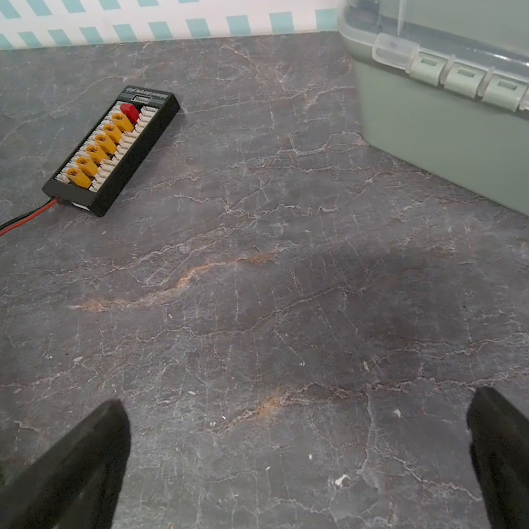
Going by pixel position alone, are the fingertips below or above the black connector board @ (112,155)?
Below.
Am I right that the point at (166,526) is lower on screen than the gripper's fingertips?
Yes.
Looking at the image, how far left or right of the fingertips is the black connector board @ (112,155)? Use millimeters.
185 mm to the left.
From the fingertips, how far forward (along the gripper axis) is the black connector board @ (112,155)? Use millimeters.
285 mm.
